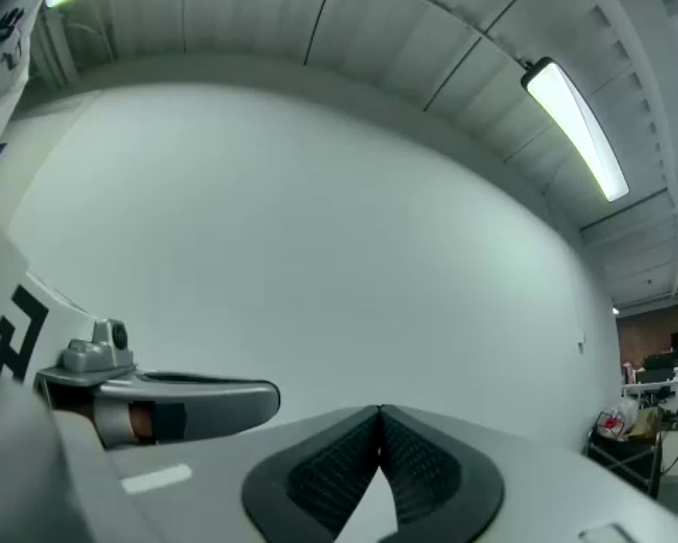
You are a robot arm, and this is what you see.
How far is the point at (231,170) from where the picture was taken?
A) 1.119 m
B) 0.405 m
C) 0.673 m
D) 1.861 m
C)
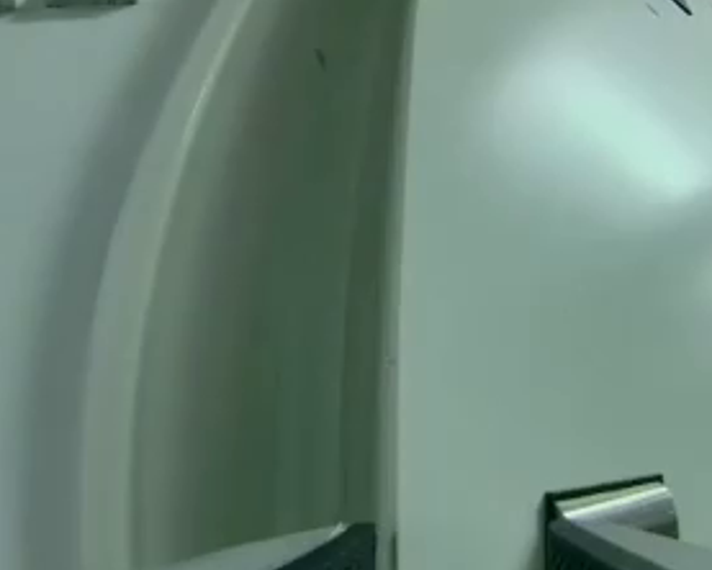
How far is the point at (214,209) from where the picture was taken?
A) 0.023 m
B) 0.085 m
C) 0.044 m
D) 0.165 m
D)
